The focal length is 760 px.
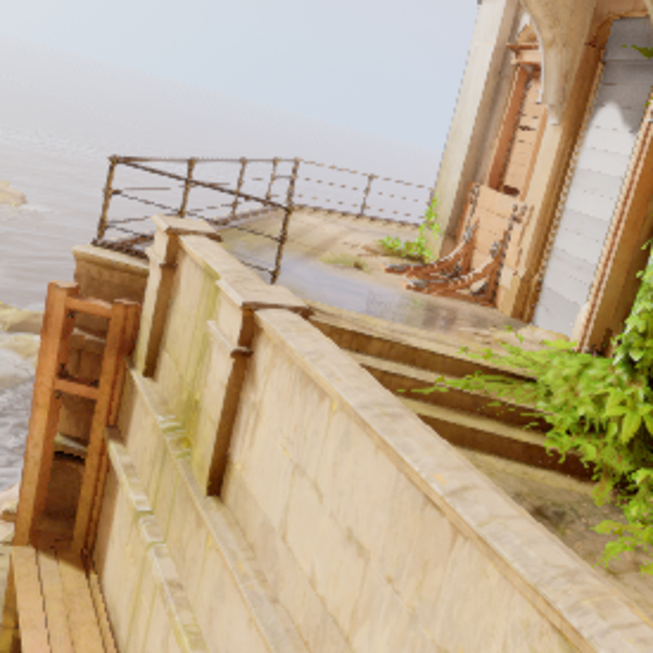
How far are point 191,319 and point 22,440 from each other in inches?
717

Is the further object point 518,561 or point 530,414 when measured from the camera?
point 530,414

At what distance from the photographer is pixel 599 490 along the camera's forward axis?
21.0 feet

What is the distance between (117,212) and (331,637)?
59629 millimetres

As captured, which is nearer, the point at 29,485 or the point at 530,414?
the point at 530,414

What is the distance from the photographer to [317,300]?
891 centimetres

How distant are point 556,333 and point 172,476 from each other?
16.3 ft

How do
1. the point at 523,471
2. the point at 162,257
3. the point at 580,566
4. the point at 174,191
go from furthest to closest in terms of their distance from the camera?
the point at 174,191, the point at 162,257, the point at 523,471, the point at 580,566

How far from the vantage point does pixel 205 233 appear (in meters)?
7.75

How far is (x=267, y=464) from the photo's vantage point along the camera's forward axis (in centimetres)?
524

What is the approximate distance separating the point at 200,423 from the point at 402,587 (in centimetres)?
298

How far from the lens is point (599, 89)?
9465 millimetres

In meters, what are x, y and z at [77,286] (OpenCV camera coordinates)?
(-2.52, -0.43, 8.64)

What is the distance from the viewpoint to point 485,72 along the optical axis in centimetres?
1193

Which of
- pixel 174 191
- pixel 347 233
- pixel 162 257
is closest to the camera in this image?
pixel 162 257

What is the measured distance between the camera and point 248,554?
532 centimetres

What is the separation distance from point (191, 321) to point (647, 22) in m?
6.31

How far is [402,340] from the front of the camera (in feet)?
25.8

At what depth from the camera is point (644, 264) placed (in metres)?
7.70

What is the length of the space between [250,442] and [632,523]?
3.20 meters

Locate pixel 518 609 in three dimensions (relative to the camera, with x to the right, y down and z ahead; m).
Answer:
(0.75, 1.09, 2.86)

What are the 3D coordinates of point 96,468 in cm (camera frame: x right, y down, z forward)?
(-239, 154, 886)

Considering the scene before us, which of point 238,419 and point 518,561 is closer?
point 518,561
